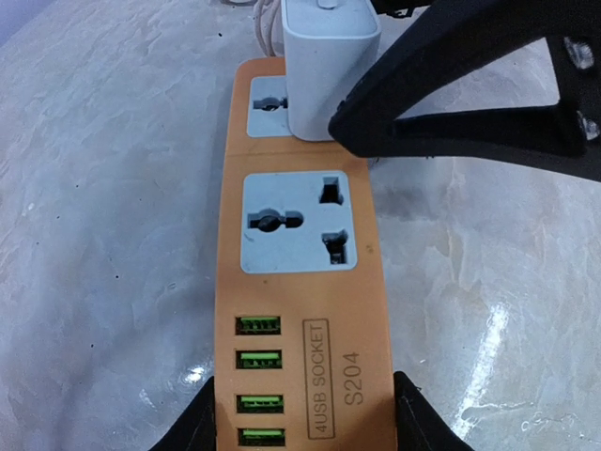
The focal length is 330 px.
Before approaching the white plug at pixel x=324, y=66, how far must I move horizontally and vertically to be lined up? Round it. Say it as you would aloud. Right one centimetre / up nine centimetres.
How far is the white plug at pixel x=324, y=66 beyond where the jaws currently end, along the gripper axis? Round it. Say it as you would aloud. Three centimetres.
